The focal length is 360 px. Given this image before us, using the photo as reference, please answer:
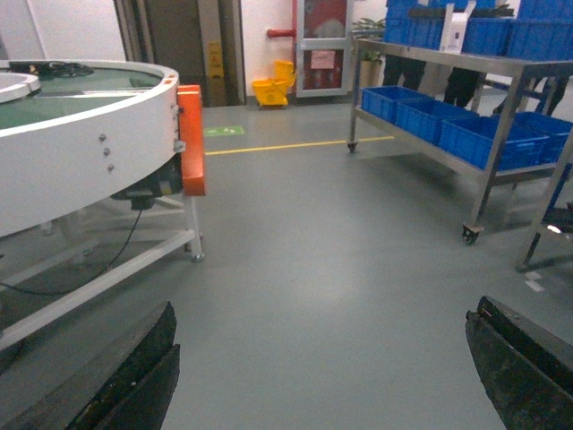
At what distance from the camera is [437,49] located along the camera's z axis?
6.999ft

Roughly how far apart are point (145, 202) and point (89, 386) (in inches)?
58.88

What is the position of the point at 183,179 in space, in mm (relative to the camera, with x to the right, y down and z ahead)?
(-422, -169, 1384)

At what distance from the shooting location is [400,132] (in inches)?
93.59

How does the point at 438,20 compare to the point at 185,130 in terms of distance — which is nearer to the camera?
the point at 185,130

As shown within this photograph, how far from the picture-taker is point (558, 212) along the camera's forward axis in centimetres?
165.0

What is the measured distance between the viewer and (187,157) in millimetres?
1392

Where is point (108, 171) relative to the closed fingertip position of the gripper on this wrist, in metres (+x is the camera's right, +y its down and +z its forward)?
(-0.541, -0.173, 0.936)

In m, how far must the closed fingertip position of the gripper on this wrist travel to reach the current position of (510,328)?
0.045

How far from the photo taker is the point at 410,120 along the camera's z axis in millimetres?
2315

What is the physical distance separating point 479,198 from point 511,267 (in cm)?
36.8

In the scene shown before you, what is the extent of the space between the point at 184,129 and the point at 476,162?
1431 mm

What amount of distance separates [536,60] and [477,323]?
2141 millimetres

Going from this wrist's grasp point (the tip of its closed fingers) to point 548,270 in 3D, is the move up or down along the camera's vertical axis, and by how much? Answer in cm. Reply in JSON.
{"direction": "down", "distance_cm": 20.5}

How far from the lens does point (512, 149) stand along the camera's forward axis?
175.0 cm

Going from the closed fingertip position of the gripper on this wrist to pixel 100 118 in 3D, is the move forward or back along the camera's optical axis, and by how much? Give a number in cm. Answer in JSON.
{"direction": "forward", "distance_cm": 88.6}

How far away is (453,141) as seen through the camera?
1.986 metres

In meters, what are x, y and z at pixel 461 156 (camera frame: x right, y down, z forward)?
(0.894, -0.364, 1.948)

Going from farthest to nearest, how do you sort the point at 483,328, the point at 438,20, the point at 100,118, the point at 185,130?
the point at 438,20 > the point at 185,130 > the point at 100,118 > the point at 483,328

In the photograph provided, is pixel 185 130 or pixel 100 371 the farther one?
pixel 185 130

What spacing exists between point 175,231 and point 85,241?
391 millimetres

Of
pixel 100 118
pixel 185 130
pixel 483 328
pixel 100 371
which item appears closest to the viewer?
pixel 100 371

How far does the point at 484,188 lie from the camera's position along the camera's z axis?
177.1 cm

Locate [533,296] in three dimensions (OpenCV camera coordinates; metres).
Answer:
(1.047, 0.318, 1.592)

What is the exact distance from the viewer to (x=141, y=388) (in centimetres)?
8.2

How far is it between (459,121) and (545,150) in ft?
1.579
